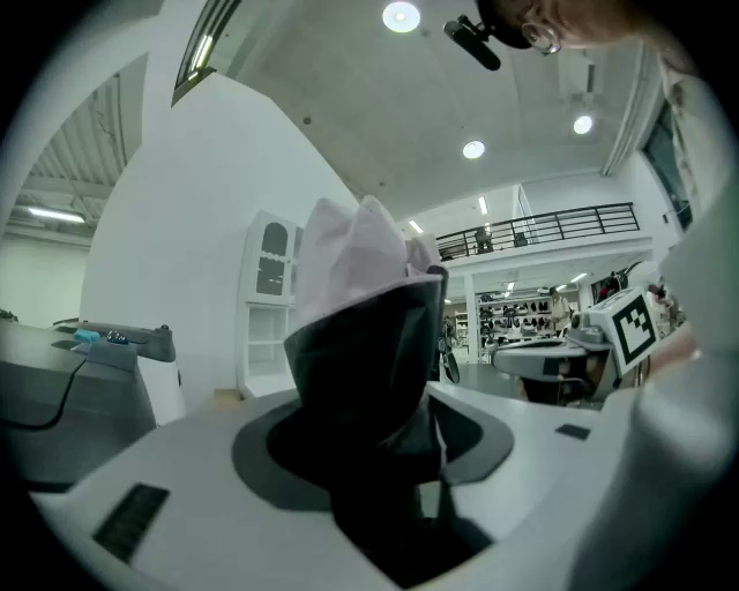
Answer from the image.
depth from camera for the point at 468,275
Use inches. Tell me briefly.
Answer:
From the lens, the point at 468,275 is about 156.3 in away.
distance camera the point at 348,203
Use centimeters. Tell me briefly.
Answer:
The camera is separated from the point at 348,203 by 205.1 cm.
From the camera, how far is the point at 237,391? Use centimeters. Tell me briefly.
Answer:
The point at 237,391 is at a depth of 86.9 cm.
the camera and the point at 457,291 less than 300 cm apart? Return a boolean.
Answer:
False
